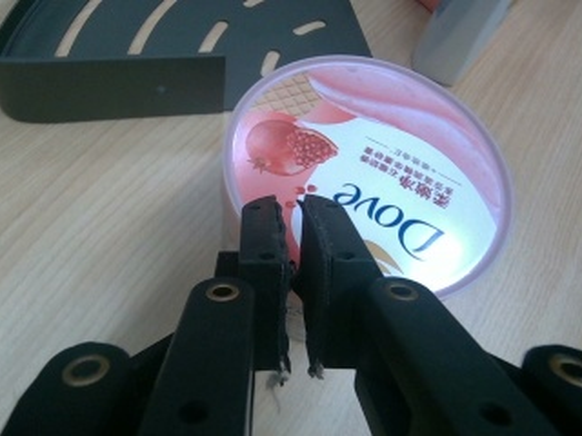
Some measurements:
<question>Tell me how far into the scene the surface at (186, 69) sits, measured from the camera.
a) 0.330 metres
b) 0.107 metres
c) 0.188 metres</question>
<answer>c</answer>
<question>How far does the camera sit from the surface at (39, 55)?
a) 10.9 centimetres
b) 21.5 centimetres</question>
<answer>b</answer>
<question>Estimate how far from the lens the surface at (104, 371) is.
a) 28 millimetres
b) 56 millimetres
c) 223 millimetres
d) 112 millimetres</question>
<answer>b</answer>
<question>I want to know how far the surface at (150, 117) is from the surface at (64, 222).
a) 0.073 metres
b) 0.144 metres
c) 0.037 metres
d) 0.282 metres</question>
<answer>a</answer>
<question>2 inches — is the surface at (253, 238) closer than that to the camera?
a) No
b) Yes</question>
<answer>a</answer>
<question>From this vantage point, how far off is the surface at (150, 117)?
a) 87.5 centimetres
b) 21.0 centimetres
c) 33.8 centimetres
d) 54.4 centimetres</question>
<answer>b</answer>
